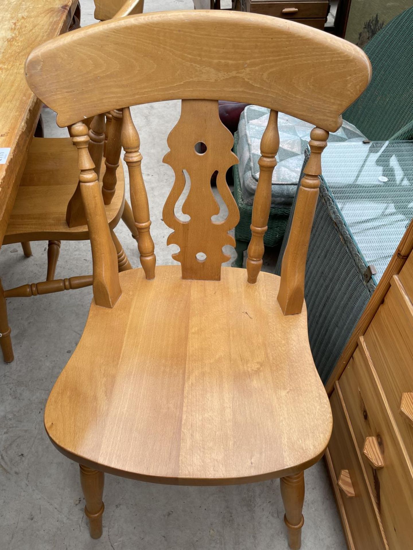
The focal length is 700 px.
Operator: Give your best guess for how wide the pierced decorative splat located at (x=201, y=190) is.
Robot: 8.7cm.
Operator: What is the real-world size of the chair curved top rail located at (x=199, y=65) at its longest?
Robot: 45.6cm.
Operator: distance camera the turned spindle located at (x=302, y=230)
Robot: 102.9cm.
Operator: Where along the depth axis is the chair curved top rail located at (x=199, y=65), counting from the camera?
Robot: 94.4cm.
